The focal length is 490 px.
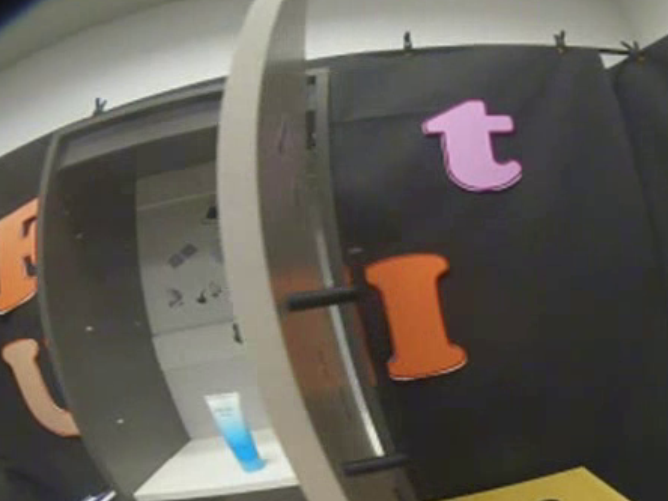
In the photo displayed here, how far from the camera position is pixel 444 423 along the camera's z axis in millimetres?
1010

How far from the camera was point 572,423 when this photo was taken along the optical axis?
963 millimetres

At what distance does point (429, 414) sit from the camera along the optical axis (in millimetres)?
1015

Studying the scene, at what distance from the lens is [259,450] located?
2.368 feet

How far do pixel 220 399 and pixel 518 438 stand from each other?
2.348ft

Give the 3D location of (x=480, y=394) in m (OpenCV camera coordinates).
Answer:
(0.313, 0.363, 1.003)

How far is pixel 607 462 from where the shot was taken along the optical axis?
0.937 meters

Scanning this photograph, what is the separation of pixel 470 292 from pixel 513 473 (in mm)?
501

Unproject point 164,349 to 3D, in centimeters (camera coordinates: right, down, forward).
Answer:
(-33.7, 18.6, 89.3)

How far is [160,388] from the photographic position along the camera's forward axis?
823 millimetres

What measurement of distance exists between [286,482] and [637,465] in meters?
0.907

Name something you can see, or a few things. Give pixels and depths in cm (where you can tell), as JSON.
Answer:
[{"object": "dark bar handle", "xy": [324, 300]}, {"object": "grey cabinet", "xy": [103, 342]}, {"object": "white shelf", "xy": [208, 474], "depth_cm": 63.7}]

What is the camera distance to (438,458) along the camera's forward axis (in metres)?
1.005

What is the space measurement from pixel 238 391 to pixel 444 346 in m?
0.450

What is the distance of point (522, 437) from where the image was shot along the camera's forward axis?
98.1 centimetres
